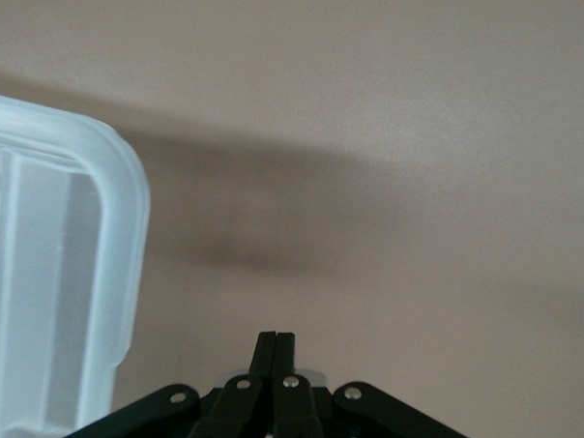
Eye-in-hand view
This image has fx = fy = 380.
How far from the camera would you say the spot at pixel [496, 64] is? Roughly is fine. Reply in plain English. -> Maybe 28 cm.
How far from the camera would you say the spot at pixel [135, 183] is? Roughly is fine. Reply in plain English. -> Maybe 17 cm.
How far from the camera would you say the spot at pixel [401, 383] is? Roughly is fine. Reply in plain English. -> Maybe 34 cm.
How far from the camera would you say the spot at pixel [306, 88] is? Roughly is fine. Reply in plain English. -> Maybe 30 cm.
How far from the camera would you say the spot at pixel [101, 414] is? Roughly is fine. Reply in plain English. -> Maybe 19 cm.
How far from the camera would you say the spot at pixel [426, 32] is? Roughly is fine. Reply in plain English. -> Maybe 28 cm.
